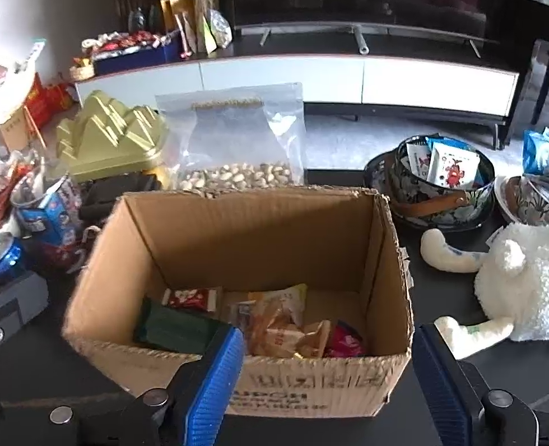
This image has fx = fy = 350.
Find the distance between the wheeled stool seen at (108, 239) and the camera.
No wheeled stool in view
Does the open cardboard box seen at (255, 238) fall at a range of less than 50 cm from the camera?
Yep
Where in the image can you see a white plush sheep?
(541, 283)
